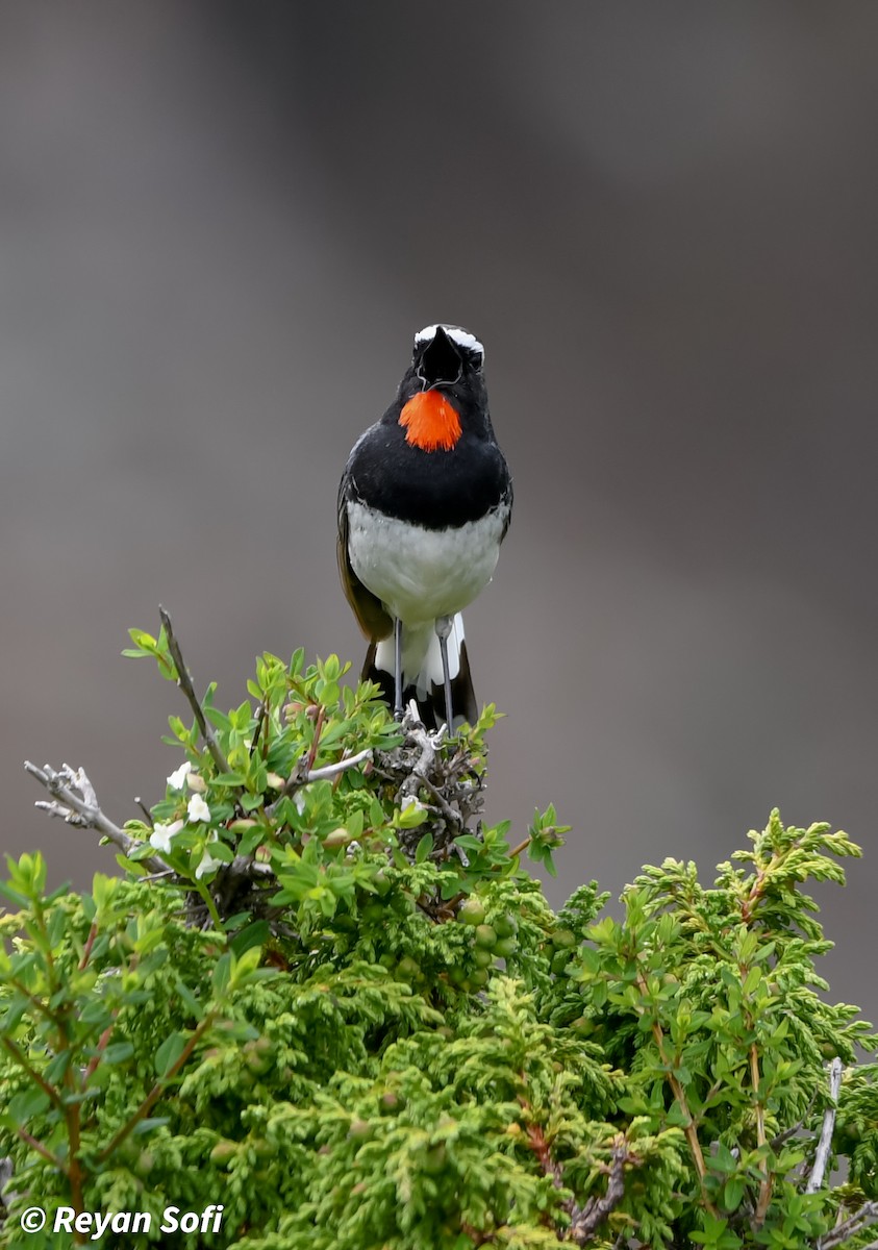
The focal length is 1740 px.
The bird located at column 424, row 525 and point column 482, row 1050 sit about 24.6 centimetres from each other.
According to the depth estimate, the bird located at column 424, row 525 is 57.8 centimetres from the camera.
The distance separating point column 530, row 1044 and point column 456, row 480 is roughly 24.9 centimetres.
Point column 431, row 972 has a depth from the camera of 40.4 centimetres.
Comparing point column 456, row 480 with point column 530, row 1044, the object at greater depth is point column 456, row 480.
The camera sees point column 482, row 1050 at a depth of 36.6 centimetres.
